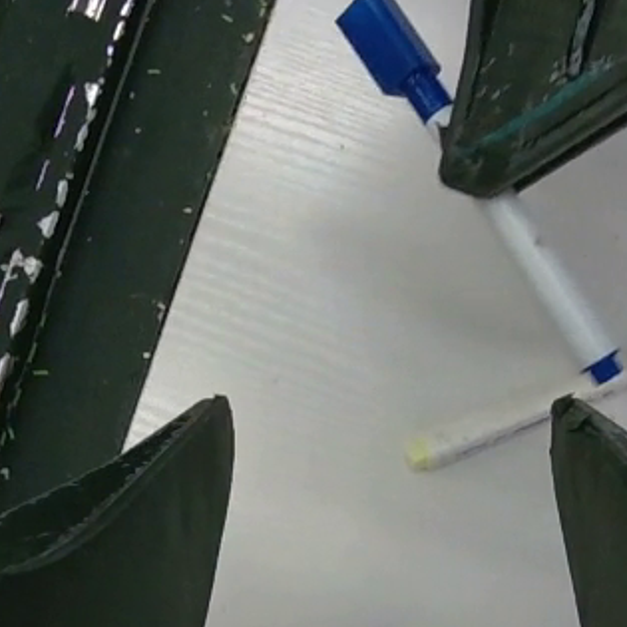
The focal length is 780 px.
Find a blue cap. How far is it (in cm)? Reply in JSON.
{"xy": [375, 24], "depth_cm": 17.8}
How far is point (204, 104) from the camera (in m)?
0.293
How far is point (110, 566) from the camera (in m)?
0.087
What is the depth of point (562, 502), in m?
0.142
